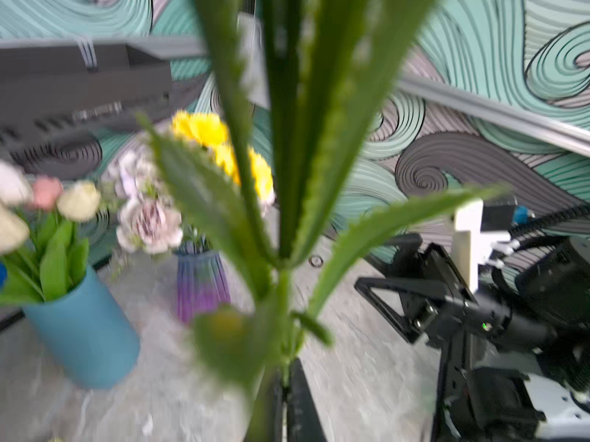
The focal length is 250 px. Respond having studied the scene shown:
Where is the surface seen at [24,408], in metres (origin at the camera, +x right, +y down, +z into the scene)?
(-0.411, 0.267, 0.351)

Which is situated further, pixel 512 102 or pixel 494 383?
pixel 512 102

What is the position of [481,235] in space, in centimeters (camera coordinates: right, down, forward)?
(16.5, 1.3, 22.8)

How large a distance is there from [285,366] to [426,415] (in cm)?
53.5

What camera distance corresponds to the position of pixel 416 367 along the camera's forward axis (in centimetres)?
52.4

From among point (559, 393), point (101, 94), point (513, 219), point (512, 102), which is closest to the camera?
point (513, 219)

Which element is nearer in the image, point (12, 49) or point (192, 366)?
point (12, 49)

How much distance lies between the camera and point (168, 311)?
49.9cm

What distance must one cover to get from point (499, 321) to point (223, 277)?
0.39m

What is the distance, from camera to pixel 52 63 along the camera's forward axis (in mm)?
337

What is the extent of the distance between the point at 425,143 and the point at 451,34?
185 millimetres

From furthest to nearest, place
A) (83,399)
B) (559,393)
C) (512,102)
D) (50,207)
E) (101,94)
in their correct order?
(512,102), (83,399), (559,393), (101,94), (50,207)

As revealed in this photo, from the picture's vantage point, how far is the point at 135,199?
0.908 ft

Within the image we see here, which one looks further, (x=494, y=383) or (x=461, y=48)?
(x=461, y=48)

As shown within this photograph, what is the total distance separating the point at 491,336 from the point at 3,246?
468 mm

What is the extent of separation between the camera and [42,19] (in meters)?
0.34

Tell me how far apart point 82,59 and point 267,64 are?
0.46 meters

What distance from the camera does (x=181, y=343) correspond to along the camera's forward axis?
0.46 m

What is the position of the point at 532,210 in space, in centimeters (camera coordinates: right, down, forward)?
(49.2, -2.0, 53.7)

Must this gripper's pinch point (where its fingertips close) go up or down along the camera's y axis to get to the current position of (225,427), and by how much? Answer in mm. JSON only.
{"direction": "down", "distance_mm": 260}

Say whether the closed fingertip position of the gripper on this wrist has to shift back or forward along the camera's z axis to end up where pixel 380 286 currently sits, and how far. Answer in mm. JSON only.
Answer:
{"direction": "forward", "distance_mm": 155}

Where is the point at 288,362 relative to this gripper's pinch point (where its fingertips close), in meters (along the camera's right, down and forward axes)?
(0.002, -0.004, -0.005)

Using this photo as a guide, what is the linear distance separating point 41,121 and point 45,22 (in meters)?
0.19

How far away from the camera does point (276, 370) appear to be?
8.4cm

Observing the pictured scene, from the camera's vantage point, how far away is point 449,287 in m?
0.24

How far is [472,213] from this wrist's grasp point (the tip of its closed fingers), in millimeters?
212

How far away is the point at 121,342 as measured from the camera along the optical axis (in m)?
0.37
